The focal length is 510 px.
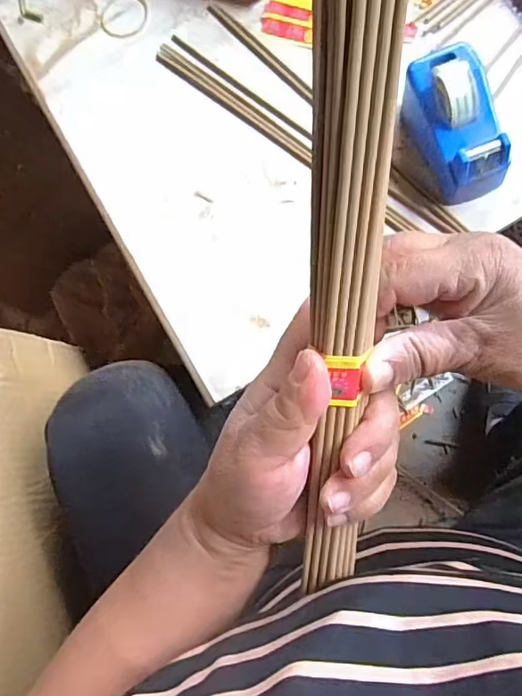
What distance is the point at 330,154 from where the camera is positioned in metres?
0.171

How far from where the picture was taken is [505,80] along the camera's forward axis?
0.416 metres

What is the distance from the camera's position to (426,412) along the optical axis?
78.5cm

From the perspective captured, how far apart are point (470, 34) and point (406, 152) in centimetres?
11.7

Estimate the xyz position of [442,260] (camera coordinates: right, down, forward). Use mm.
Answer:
(73, -34, 198)

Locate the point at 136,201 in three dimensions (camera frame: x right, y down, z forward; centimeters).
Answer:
(-9.8, -12.0, 45.4)

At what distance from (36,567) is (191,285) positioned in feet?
0.917

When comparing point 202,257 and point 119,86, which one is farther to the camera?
point 119,86

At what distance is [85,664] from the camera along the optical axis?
0.267 metres

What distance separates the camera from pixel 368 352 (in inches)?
7.83

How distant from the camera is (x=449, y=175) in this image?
1.235 ft

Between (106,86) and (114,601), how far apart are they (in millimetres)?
427

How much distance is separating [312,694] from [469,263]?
0.174 meters

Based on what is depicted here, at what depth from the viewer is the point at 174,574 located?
259 millimetres

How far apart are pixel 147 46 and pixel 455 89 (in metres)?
0.283

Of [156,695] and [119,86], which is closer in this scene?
[156,695]

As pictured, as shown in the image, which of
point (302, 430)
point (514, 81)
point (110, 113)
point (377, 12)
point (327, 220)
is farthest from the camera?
point (110, 113)

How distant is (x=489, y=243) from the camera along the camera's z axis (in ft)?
0.644

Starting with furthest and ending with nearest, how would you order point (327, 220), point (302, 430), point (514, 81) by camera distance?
point (514, 81), point (302, 430), point (327, 220)

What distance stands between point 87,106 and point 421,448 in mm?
616

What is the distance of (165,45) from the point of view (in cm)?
48.2

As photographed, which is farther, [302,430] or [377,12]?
[302,430]

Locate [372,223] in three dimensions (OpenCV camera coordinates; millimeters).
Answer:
(40, -43, 178)
